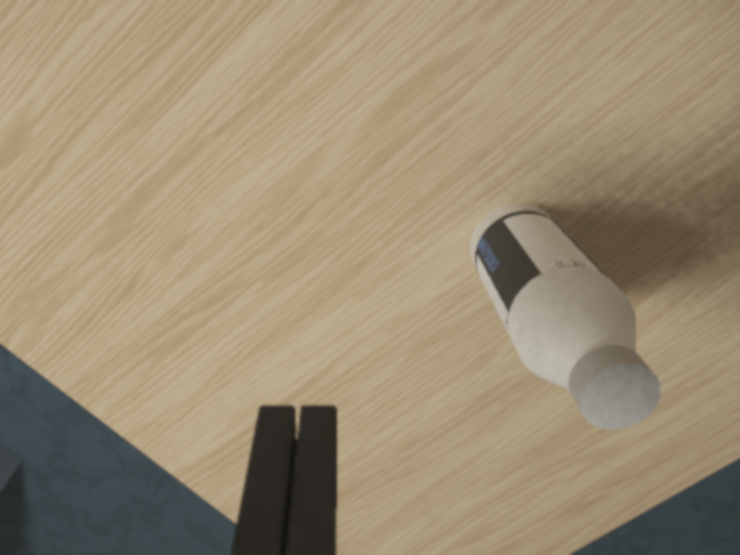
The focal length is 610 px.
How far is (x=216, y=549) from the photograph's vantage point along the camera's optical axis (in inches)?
57.37

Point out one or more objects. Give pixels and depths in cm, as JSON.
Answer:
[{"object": "bottle", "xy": [565, 315], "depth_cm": 25.4}]

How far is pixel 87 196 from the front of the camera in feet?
1.14

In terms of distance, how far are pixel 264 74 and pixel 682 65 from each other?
224 millimetres

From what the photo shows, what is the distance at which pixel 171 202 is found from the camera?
1.150ft

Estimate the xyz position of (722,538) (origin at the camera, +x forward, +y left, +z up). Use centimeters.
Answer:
(150.9, -85.4, -63.5)

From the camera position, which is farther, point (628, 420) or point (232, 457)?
point (232, 457)

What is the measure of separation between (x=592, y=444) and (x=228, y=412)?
25.8 centimetres

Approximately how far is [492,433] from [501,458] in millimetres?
24

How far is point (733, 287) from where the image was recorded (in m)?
0.39

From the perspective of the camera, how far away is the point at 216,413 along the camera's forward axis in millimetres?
415

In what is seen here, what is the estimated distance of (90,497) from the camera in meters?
1.37

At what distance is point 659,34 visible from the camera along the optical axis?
325 millimetres

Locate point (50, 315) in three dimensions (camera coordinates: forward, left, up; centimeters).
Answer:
(37.7, 20.2, -2.4)

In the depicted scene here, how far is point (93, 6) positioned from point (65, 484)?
1.33 meters

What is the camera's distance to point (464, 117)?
0.34m

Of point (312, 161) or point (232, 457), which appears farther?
point (232, 457)
